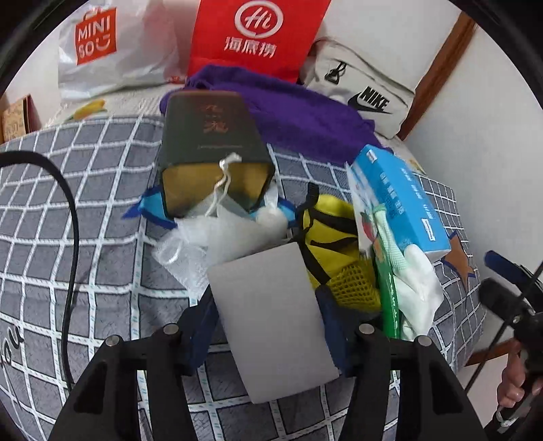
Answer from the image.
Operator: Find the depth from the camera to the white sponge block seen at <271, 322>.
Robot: The camera is 99 mm from the white sponge block seen at <271, 322>.
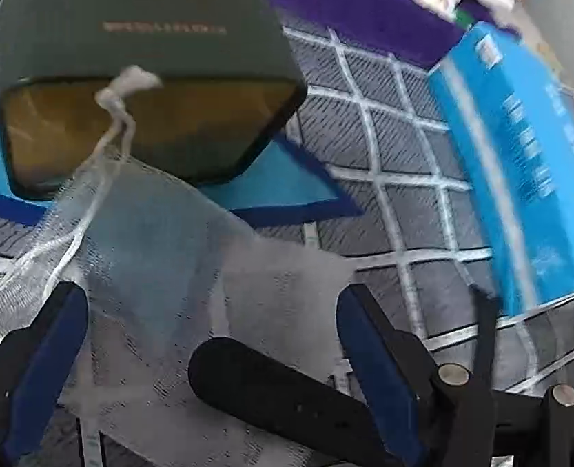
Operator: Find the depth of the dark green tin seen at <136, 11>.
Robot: The camera is 85 mm from the dark green tin seen at <136, 11>.
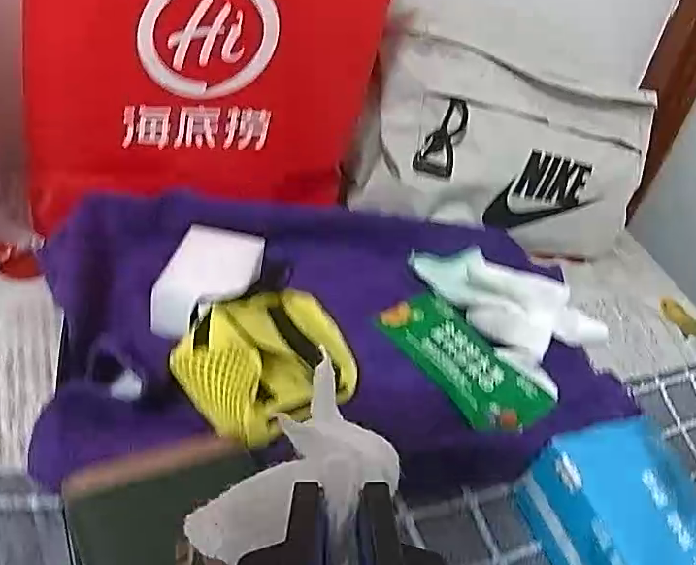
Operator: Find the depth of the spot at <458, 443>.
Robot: The camera is 297 mm from the spot at <458, 443>.
